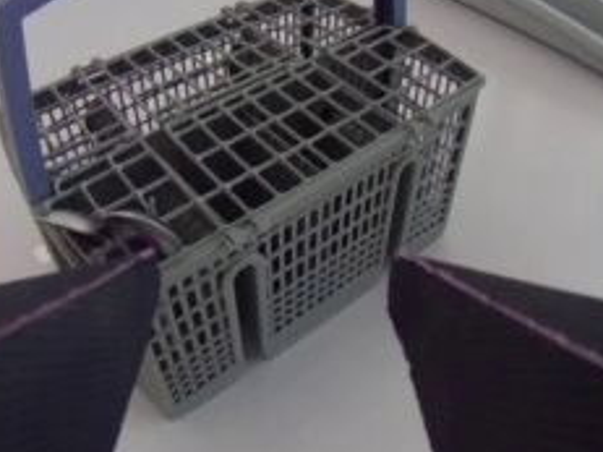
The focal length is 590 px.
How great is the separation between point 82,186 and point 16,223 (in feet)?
0.592

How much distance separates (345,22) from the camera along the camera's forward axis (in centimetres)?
33.0

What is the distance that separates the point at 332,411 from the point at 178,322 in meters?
0.105

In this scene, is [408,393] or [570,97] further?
[570,97]

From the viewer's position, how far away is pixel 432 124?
0.269 metres

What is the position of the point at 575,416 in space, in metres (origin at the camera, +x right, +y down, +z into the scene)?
(0.027, 0.020, 0.053)

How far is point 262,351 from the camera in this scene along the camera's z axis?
31.0 centimetres

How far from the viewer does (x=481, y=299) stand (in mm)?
74

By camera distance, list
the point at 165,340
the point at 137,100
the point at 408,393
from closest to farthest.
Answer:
the point at 165,340 < the point at 137,100 < the point at 408,393

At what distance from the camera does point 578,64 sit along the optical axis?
513 millimetres

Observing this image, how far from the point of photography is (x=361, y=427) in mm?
294

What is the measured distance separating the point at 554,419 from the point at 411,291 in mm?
46

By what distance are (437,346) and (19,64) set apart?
17.5cm

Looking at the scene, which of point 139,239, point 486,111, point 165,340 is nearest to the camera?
point 139,239

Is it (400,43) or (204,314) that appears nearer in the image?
(204,314)

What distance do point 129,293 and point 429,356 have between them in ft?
0.161

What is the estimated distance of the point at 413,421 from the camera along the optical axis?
0.967 ft

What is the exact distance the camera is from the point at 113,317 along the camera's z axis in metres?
0.088

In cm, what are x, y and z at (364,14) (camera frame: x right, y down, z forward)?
(3.8, -12.5, 33.6)

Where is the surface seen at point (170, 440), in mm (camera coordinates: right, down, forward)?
(-65, 112, 287)

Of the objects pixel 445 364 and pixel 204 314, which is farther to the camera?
pixel 204 314

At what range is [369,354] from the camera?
32.2cm

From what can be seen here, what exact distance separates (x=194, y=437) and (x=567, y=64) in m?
0.462
